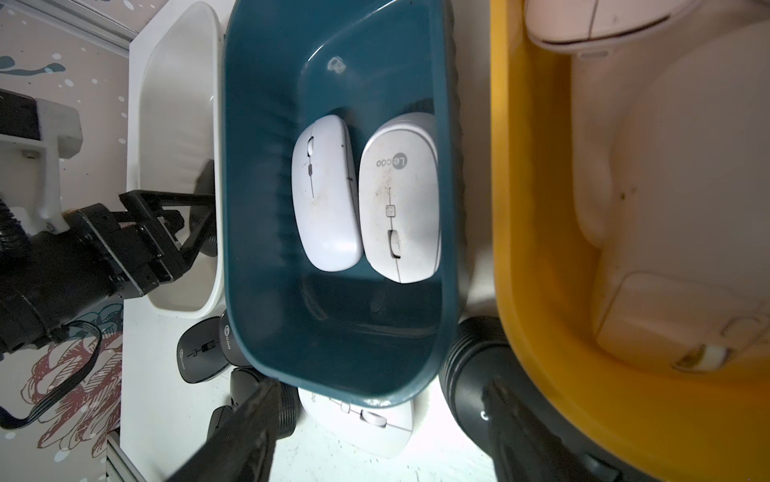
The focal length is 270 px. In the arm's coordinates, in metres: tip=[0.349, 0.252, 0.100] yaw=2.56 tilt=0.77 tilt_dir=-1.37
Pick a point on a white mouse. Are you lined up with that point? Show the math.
White mouse: at (361, 421)
Where the gripper would land if lowered vertically: (411, 372)
Offset right in the image ~ -0.058 m
Offset up in the image ~ -0.055 m
Image right, in the arm's axes = (cos(yaw), sin(yaw)) = (cos(2.56), sin(2.56)) = (-0.836, 0.549)
Image up, in the arm's axes = (-sin(yaw), cos(yaw)) = (-0.549, -0.836)
Move = offset right * image right + offset up * image up = -0.058 * (-0.836, 0.549) + (-0.055) * (-0.549, -0.836) = (0.079, 0.014) m
Goal = tip + move = (0.349, 0.252) + (0.079, 0.014) = (0.428, 0.266) m
Length of the move = sqrt(0.079**2 + 0.014**2) = 0.080 m
Lined up (within 0.02 m)? 0.080 >= 0.02, so no
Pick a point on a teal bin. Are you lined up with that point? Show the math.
Teal bin: at (266, 208)
Where the gripper would land if lowered vertically: (411, 372)
Offset right in the image ~ -0.140 m
Offset up in the image ~ 0.078 m
Image right, in the arm's axes = (cos(yaw), sin(yaw)) = (cos(2.56), sin(2.56)) = (-0.836, 0.549)
Image up, in the arm's axes = (-sin(yaw), cos(yaw)) = (-0.549, -0.836)
Move = offset right * image right + offset up * image up = -0.140 * (-0.836, 0.549) + 0.078 * (-0.549, -0.836) = (0.074, -0.142) m
Goal = tip + move = (0.349, 0.252) + (0.074, -0.142) = (0.423, 0.110) m
Length of the move = sqrt(0.074**2 + (-0.142)**2) = 0.160 m
Lined up (within 0.02 m)? 0.160 >= 0.02, so no
